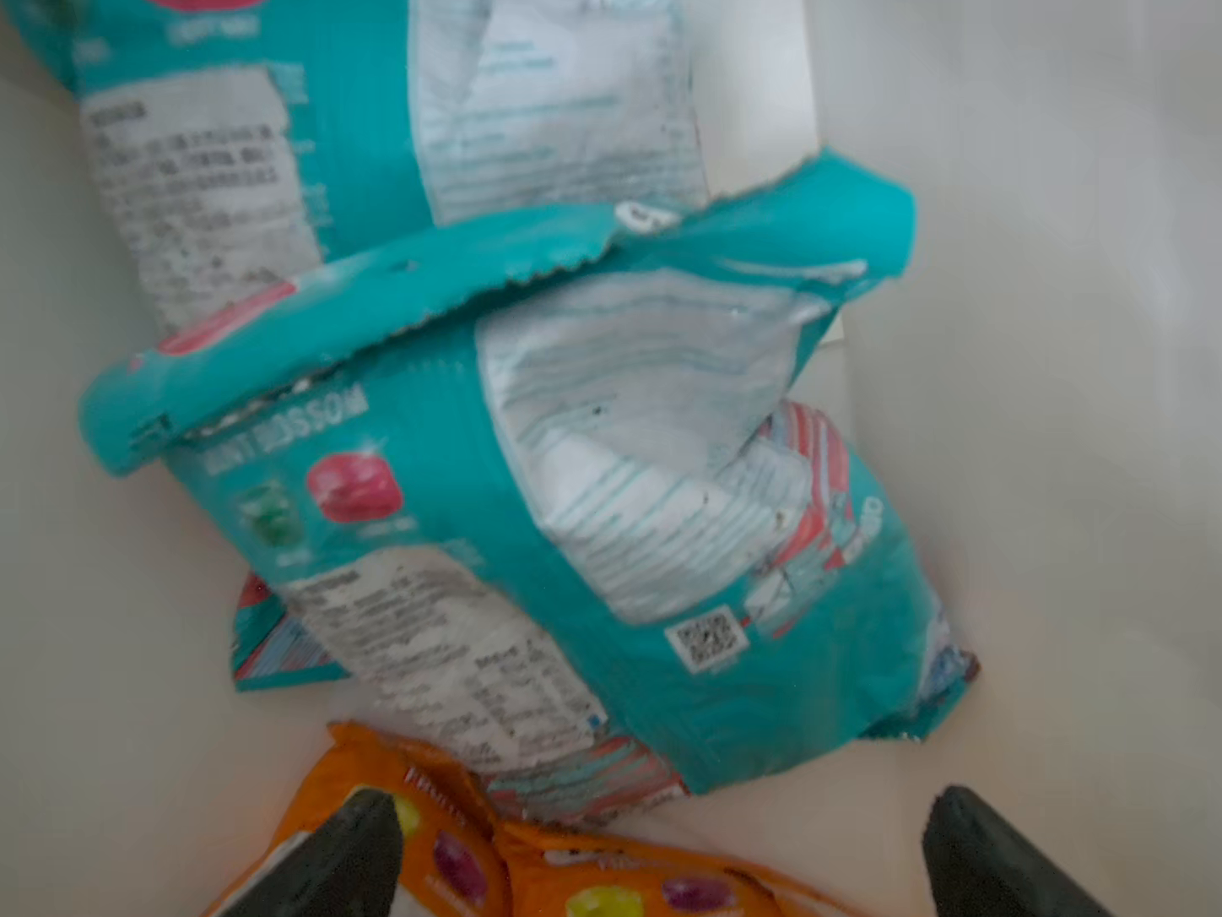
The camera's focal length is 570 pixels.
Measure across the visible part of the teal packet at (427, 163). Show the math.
Physical size: about 10.5 cm
Edge pixels: (89, 163), (701, 163)
Apparent size = 701 - 89 = 612 px
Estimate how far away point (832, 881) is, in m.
0.172
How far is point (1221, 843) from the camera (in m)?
0.083
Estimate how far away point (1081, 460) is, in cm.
9.1
